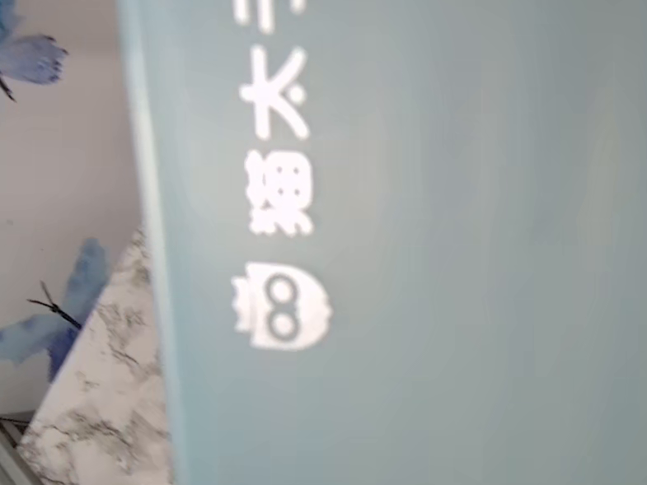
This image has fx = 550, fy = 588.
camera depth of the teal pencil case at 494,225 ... 56 mm.
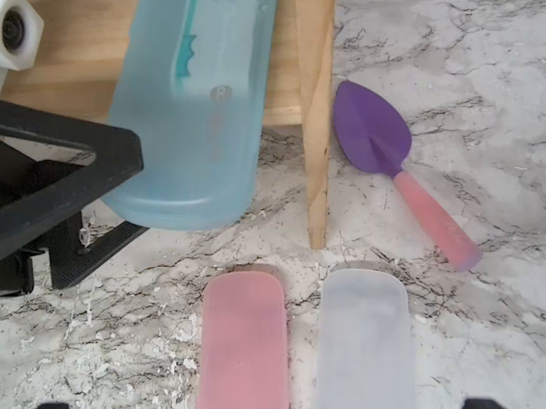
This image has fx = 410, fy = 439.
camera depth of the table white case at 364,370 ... 345 mm.
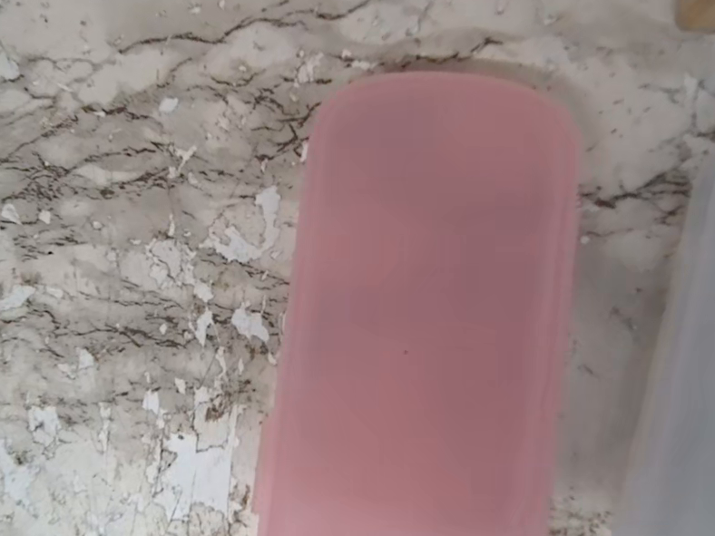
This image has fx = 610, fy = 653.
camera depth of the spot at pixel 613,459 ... 182 mm.
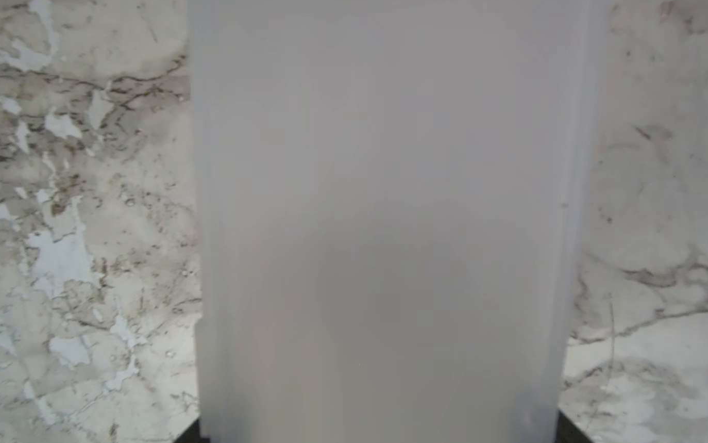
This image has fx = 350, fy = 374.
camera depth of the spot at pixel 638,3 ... 114 mm.
